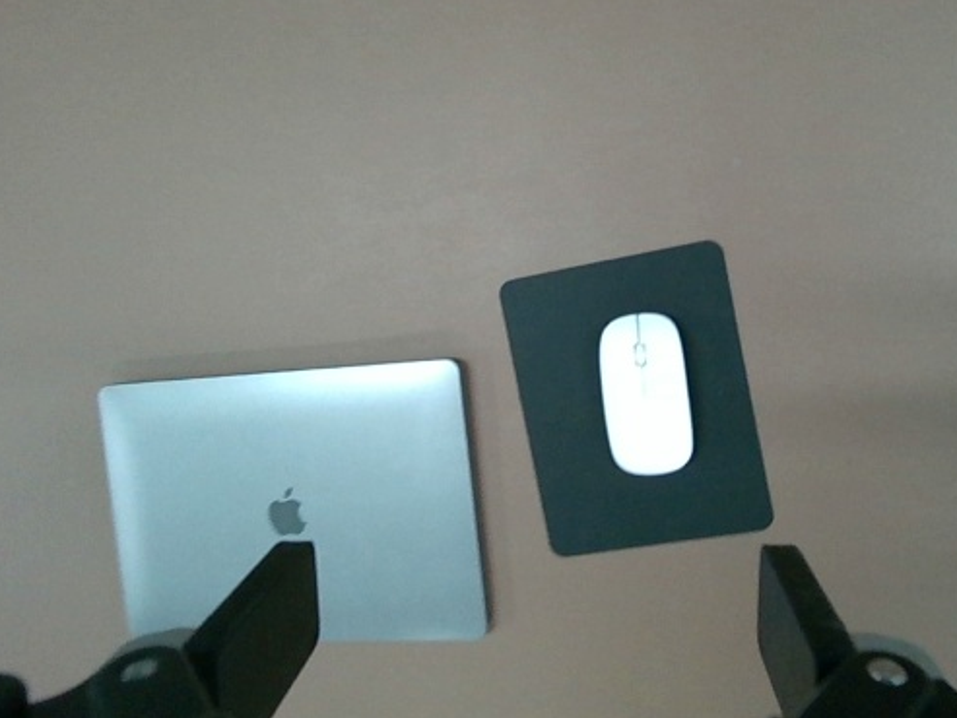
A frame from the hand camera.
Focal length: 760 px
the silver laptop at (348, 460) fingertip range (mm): 442
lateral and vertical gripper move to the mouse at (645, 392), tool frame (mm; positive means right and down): (51, 33)
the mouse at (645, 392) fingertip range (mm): 358
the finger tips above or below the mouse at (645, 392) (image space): below
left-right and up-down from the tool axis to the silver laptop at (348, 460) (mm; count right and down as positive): (-169, 95)
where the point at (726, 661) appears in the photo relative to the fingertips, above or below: below
